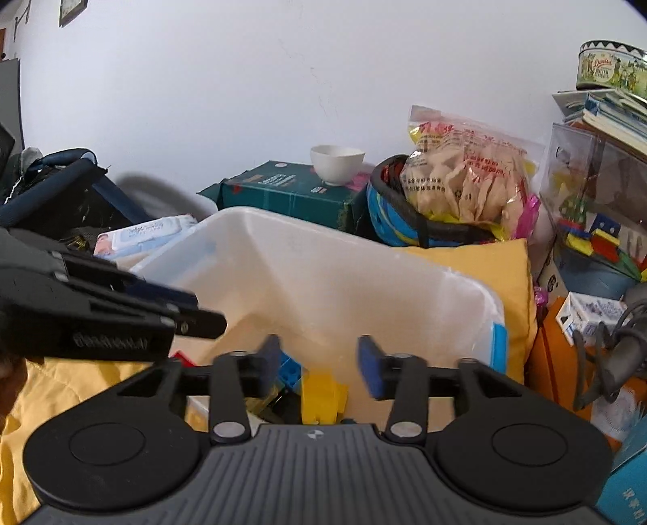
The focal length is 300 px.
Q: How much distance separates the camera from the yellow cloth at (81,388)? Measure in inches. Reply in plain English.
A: It's about 9.3 inches away.
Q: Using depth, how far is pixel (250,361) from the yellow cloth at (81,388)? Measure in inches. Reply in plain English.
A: I get 11.6 inches.
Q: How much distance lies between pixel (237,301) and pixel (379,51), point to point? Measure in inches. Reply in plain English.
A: My estimate is 21.2 inches.
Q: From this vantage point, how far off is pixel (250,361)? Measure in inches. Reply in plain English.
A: Somewhere near 4.0 inches.
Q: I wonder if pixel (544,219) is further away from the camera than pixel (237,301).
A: Yes.
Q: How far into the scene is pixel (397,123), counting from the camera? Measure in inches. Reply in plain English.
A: 21.8 inches.
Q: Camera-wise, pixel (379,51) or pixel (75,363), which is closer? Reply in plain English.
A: Pretty sure it's pixel (75,363).
